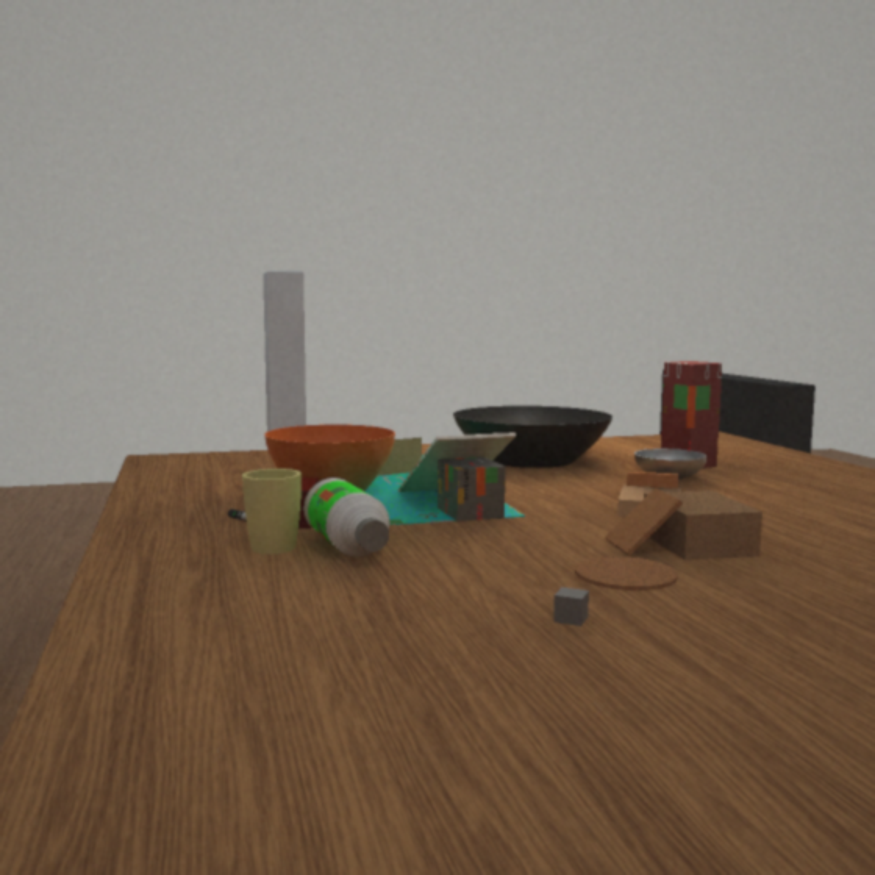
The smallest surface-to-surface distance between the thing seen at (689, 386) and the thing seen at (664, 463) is 23 mm.
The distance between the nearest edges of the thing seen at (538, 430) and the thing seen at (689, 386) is 75 mm.
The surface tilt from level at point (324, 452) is 78 deg.
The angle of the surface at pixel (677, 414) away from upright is 0 deg.
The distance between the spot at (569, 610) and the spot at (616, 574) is 133 mm.
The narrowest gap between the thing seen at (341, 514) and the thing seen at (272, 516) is 14 mm.
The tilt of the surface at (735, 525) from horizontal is 90 deg.
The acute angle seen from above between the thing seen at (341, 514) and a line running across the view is 66 deg.
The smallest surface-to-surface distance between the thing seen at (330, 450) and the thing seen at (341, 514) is 109 mm.
